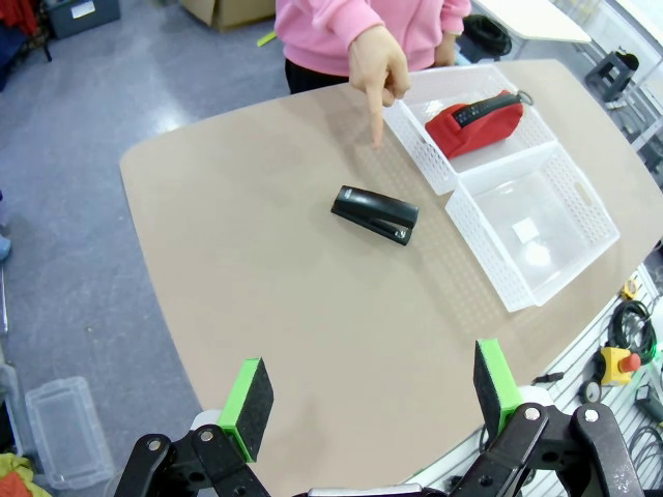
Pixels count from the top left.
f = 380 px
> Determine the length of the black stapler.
Estimated 4.4 inches.
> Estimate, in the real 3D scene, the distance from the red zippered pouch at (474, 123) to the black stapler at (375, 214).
Roughly 9.0 inches.
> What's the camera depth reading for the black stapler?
I'd say 19.7 inches.
